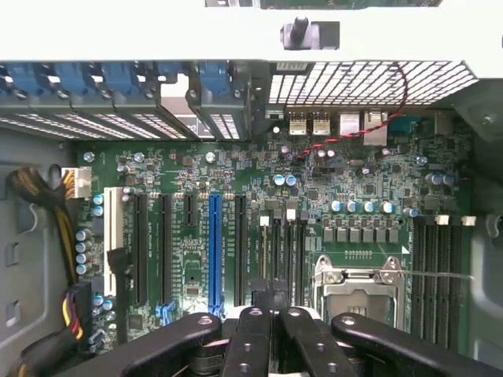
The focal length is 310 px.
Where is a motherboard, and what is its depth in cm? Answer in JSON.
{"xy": [360, 220], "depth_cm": 24.9}
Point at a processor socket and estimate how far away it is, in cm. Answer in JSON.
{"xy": [369, 292], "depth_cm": 24.5}
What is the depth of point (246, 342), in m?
0.09
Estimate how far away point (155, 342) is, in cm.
8.7
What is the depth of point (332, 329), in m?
0.10
